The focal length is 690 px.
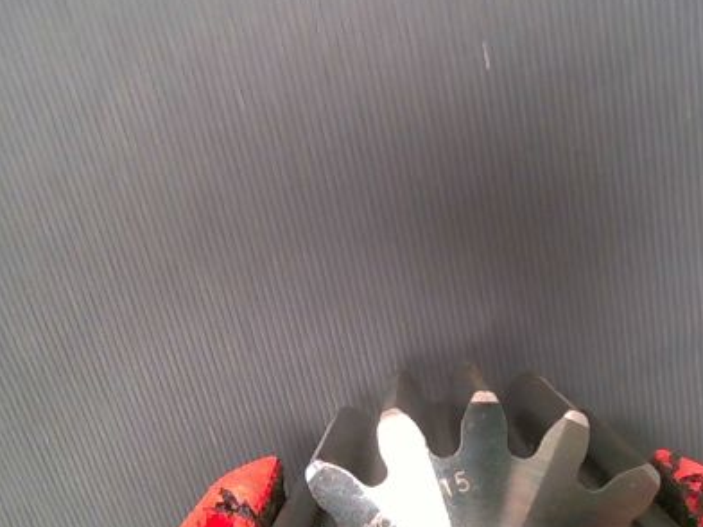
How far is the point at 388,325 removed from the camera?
111 millimetres

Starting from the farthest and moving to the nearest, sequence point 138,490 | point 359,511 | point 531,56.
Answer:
point 138,490 > point 531,56 > point 359,511

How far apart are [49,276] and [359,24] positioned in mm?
62

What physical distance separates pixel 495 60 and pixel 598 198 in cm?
2.6

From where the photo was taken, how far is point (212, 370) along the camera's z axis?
0.377 feet

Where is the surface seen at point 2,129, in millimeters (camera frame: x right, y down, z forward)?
(-51, -20, 107)

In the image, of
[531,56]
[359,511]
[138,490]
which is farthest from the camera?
[138,490]

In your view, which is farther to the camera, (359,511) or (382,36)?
(382,36)

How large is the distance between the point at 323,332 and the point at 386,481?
41 millimetres

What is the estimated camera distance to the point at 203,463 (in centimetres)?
12.0

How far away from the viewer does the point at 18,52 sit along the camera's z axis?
104mm

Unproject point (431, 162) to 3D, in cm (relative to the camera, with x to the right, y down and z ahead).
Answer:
(1.2, -1.5, 10.4)

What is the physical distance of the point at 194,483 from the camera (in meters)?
0.122

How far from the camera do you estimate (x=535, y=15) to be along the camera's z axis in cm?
9.9

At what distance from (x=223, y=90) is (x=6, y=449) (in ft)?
0.234

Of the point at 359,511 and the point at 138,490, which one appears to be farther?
the point at 138,490

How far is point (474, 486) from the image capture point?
0.072 meters

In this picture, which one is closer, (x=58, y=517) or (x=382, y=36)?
(x=382, y=36)

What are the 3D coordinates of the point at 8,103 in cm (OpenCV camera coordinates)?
(-5.0, -2.3, 10.6)

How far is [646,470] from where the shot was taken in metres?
0.071

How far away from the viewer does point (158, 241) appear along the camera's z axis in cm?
11.0

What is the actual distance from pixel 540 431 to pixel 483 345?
0.037m

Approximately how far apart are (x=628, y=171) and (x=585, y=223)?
0.010 m
